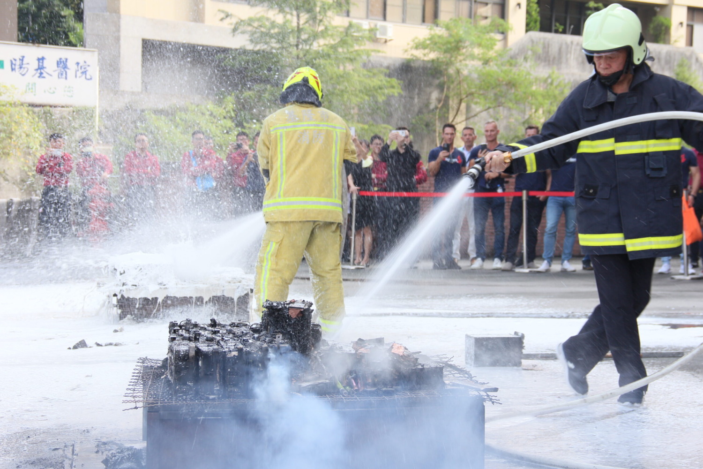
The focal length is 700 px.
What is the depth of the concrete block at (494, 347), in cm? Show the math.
Endpoints: (465, 348), (523, 348)
Actual span ≈ 36.9 cm
Apparent span = 523 − 465 = 58 px
Depth = focal length × actual span ÷ apparent span = 700 × 36.9 ÷ 58 = 445.3 cm
